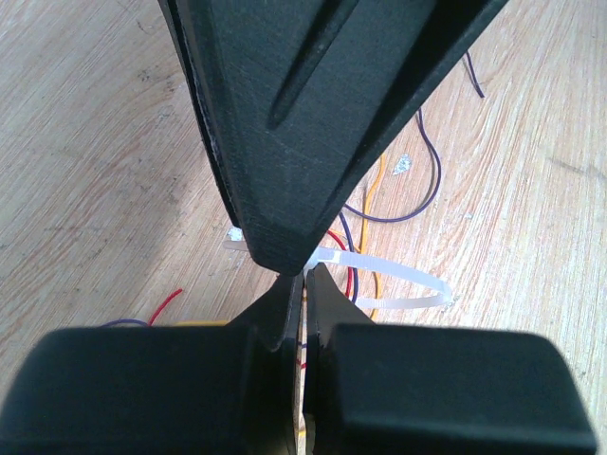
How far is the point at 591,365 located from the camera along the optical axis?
20.9 centimetres

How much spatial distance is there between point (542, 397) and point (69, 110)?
283 mm

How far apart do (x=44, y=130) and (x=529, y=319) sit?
318 millimetres

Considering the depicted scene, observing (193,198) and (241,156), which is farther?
(193,198)

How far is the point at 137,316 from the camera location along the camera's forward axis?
200 millimetres

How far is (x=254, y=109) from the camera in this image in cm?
7.2

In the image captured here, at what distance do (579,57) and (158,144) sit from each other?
31.8cm

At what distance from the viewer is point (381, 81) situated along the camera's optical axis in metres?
0.076

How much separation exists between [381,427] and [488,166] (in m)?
0.254

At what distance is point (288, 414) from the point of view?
65mm

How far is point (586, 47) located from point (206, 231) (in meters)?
0.319

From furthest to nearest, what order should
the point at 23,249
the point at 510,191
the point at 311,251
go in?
the point at 510,191 > the point at 23,249 > the point at 311,251

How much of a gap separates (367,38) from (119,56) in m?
0.244

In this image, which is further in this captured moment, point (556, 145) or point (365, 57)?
point (556, 145)

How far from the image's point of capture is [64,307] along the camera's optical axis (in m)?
0.199

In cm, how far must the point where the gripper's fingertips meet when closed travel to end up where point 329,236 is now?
7.8

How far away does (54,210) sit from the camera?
21.5 cm

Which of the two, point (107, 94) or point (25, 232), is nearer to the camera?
point (25, 232)

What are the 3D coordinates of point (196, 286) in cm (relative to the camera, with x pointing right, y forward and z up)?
(-6.0, 20.8, -3.2)

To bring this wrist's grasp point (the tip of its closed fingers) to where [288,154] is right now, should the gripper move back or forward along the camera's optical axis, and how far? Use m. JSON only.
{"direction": "back", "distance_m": 0.071}

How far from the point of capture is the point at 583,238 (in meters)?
0.235

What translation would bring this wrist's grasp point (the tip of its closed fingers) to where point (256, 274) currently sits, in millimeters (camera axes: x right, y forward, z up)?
(-21, 63, -8)

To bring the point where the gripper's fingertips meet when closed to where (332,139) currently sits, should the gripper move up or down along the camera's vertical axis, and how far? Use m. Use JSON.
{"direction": "up", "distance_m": 0.037}

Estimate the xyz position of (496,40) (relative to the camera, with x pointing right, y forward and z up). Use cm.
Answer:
(14.8, 28.3, 14.5)

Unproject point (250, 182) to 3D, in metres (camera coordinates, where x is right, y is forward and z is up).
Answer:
(-0.011, 0.079, 0.010)

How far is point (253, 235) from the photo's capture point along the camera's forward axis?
0.085 meters

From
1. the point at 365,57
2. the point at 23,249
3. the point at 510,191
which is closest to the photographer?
the point at 365,57
